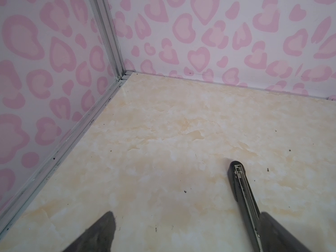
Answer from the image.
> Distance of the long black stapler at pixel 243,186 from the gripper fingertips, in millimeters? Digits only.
203
